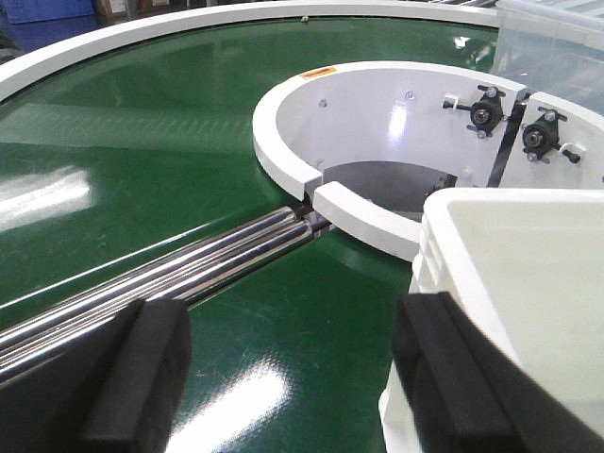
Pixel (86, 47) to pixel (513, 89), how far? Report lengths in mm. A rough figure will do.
939 mm.
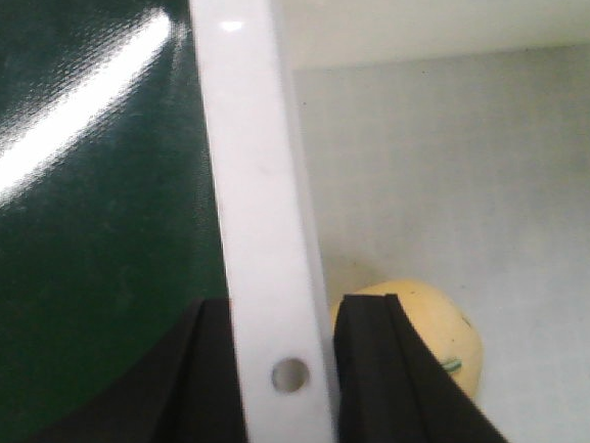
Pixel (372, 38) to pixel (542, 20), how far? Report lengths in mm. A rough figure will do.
101 mm.
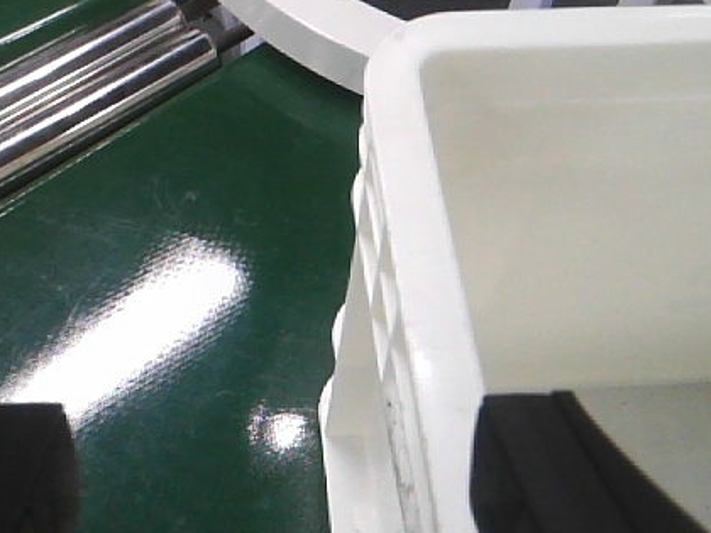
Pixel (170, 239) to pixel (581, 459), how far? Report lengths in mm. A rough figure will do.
374 mm.
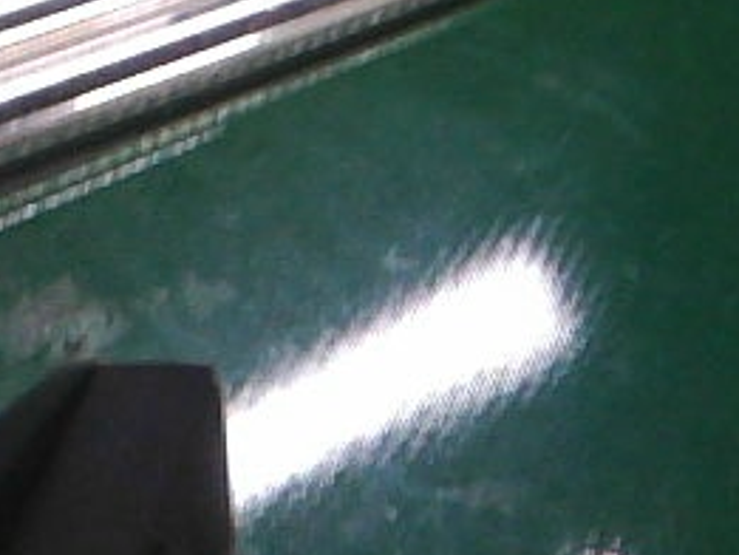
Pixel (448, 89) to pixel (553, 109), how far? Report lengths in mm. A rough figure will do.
34 mm.
